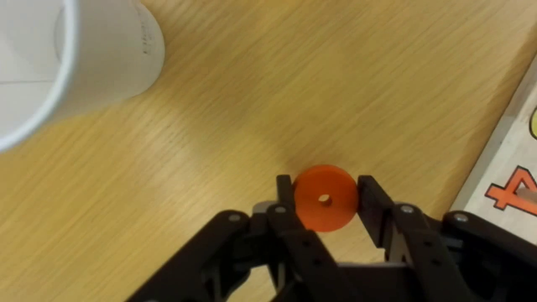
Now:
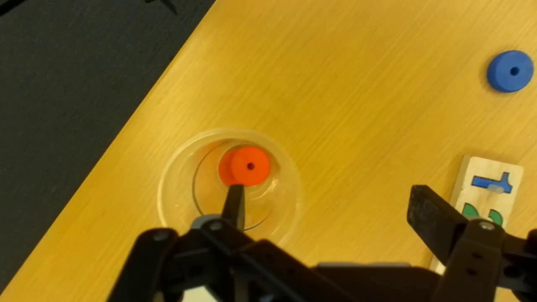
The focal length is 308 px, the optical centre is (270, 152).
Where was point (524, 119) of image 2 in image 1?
out of view
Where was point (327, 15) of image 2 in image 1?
out of view
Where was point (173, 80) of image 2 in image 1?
out of view
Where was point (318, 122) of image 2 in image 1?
out of view
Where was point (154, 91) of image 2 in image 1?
out of view
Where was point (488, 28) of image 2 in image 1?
out of view
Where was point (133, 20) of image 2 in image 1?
out of view
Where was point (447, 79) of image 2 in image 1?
out of view
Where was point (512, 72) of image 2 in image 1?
out of view
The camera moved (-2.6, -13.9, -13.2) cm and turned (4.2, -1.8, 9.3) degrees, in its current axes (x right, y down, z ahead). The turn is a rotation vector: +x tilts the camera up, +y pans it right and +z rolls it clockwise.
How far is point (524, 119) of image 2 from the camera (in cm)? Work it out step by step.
In image 1: out of view, so can't triangulate
Depth ≈ 29.7 cm
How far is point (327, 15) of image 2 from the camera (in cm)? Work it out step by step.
In image 1: out of view, so can't triangulate
Depth ≈ 28.9 cm
